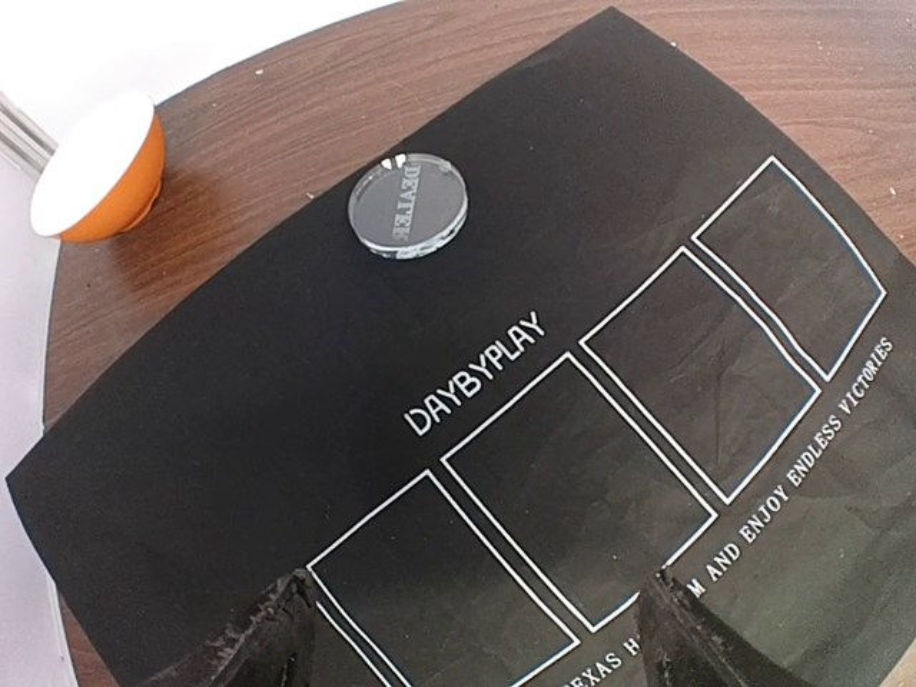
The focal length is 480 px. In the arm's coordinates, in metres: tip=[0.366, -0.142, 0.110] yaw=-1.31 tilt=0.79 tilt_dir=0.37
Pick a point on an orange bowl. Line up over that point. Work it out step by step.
Orange bowl: pixel (100, 185)
Going straight down, the gripper lands at: (505, 568)
Gap right in the image ≈ -0.231 m
Gap up in the image ≈ 0.190 m
Image right, in the arm's axes = (cos(yaw), sin(yaw)) = (cos(-1.31), sin(-1.31)) = (0.258, -0.966)
Image up, in the arm's axes = (-sin(yaw), cos(yaw)) = (0.966, 0.258)
Move = gap right × image right + gap up × image up = -0.231 × (0.258, -0.966) + 0.190 × (0.966, 0.258) = (0.124, 0.272) m
New position = tip + move = (0.366, -0.142) + (0.124, 0.272) = (0.490, 0.130) m
Length of the move = √(0.124² + 0.272²) = 0.299 m
Already lined up (within 0.02 m)? 0.299 ≥ 0.02, so no
